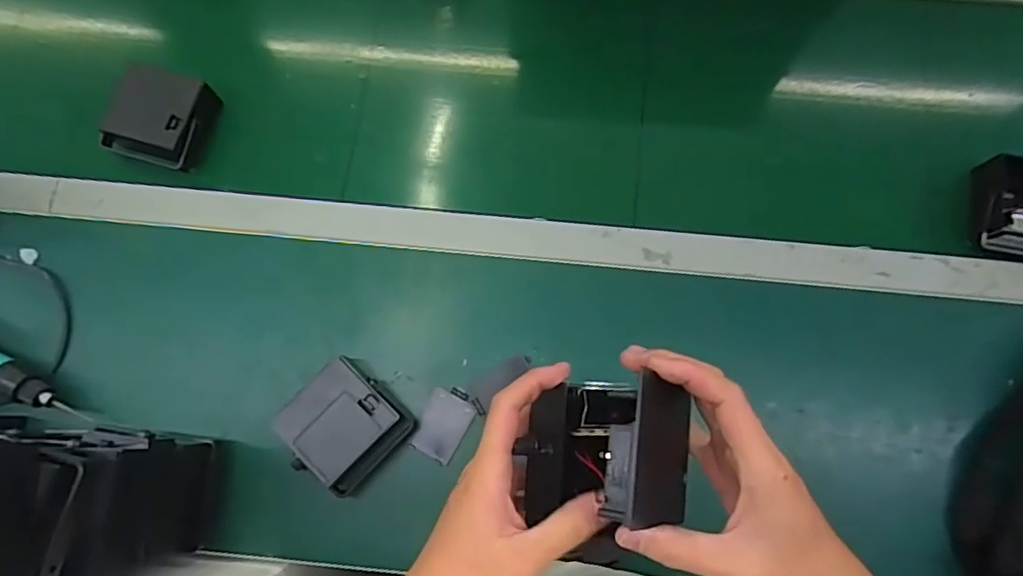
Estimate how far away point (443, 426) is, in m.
0.545
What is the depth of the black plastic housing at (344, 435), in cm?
52.7
